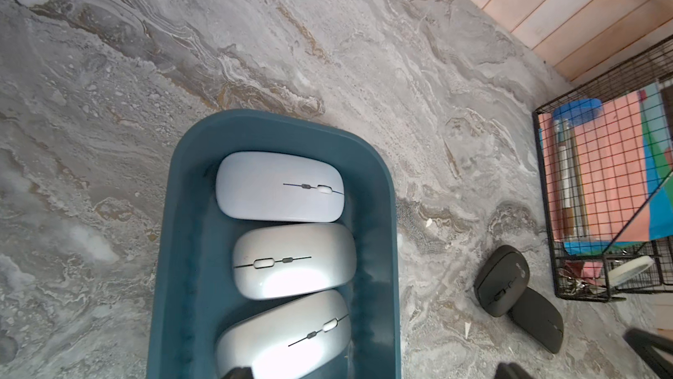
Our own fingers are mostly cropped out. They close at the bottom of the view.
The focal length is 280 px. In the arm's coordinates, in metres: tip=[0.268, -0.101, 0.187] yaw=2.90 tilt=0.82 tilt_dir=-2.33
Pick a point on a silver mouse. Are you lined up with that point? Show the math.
Silver mouse: at (291, 339)
Spot straight below the gripper: (285, 322)
Offset right in the picture ≈ 0.005 m
Offset up in the picture ≈ -0.013 m
Picture right, in the arm's axes = (cos(yaw), sin(yaw)) = (cos(2.90), sin(2.90)) = (-0.971, 0.239)
Picture up, in the arm's axes = (-sin(yaw), cos(yaw)) = (-0.239, -0.971)
Move = offset right * picture right + offset up * picture up = 0.005 * (-0.971, 0.239) + (-0.013) * (-0.239, -0.971) = (-0.002, 0.014) m
Target = tip + move = (0.268, -0.101) + (-0.002, 0.014) = (0.266, -0.087) m
Distance to move = sqrt((-0.002)^2 + 0.014^2) = 0.014 m
Lined up (within 0.02 m)? 0.014 < 0.02, so yes
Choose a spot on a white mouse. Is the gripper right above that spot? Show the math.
White mouse: at (269, 186)
Spot straight below the gripper: (285, 322)
Offset right in the picture ≈ -0.020 m
Offset up in the picture ≈ 0.103 m
Picture right, in the arm's axes = (cos(yaw), sin(yaw)) = (cos(2.90), sin(2.90)) = (-0.971, 0.239)
Picture up, in the arm's axes = (-sin(yaw), cos(yaw)) = (-0.239, -0.971)
Move = offset right * picture right + offset up * picture up = -0.020 * (-0.971, 0.239) + 0.103 * (-0.239, -0.971) = (-0.005, -0.105) m
Target = tip + move = (0.268, -0.101) + (-0.005, -0.105) = (0.263, -0.206) m
Distance to move = sqrt((-0.005)^2 + (-0.105)^2) = 0.105 m
Lined up (within 0.02 m)? 0.105 >= 0.02, so no
